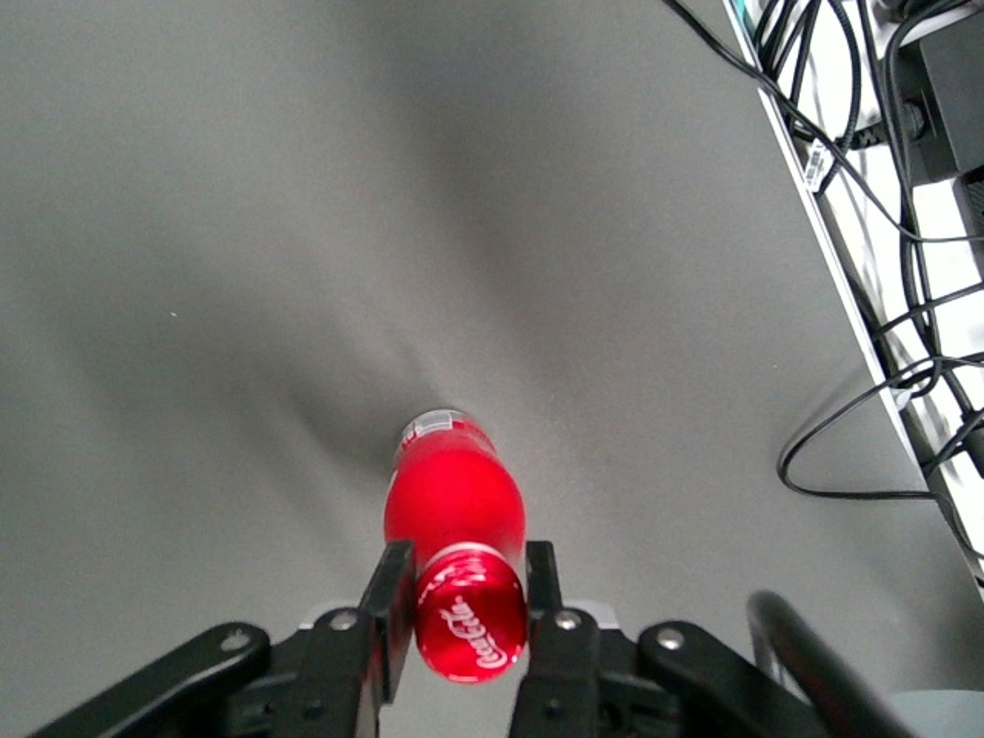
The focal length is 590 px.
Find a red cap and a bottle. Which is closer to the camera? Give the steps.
Red cap: at (469, 592), depth ≈ 13.4 cm
Bottle: at (452, 503), depth ≈ 17.9 cm
Comparison: 13.4 < 17.9
Closer to the camera: red cap
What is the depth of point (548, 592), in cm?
12.2
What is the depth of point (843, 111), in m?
0.349
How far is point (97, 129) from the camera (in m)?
0.270
